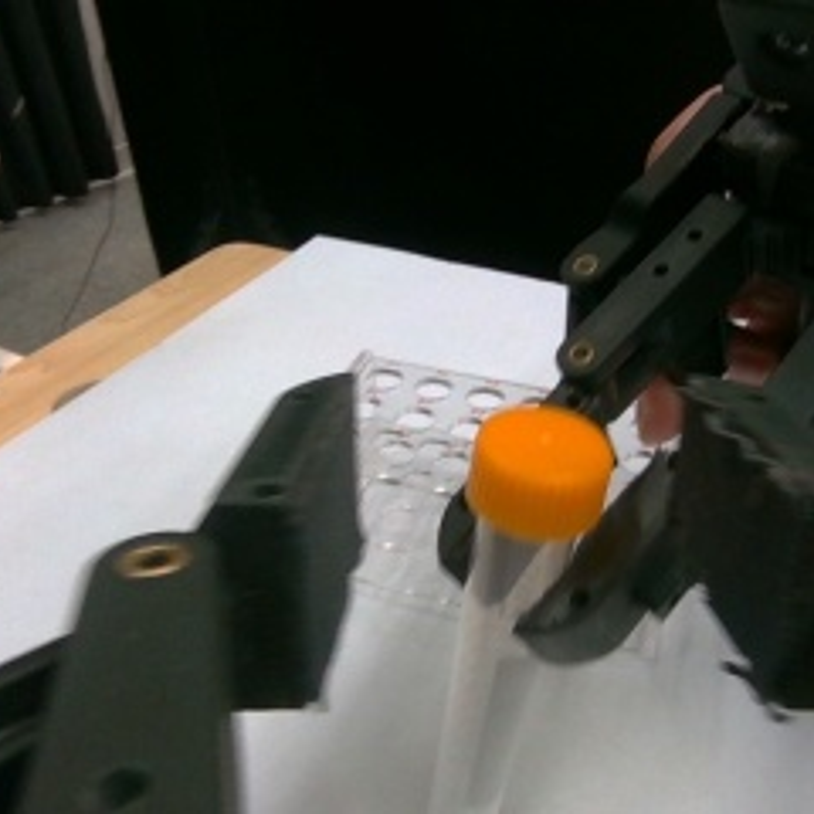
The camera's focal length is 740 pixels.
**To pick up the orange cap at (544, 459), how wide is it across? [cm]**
1.9 centimetres

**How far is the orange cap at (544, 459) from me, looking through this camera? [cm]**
10.6 centimetres

